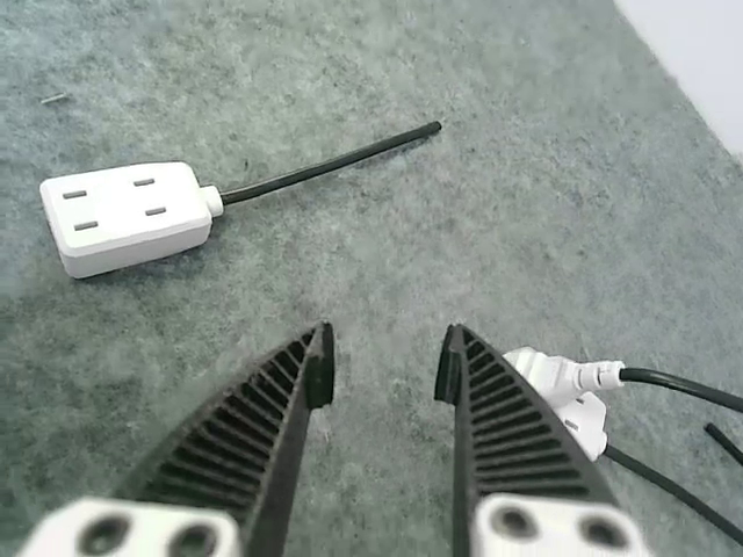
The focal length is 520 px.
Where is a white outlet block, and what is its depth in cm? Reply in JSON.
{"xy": [128, 214], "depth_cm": 18.0}
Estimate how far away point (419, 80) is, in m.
0.304
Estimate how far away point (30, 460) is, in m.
0.155
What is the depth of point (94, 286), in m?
0.184
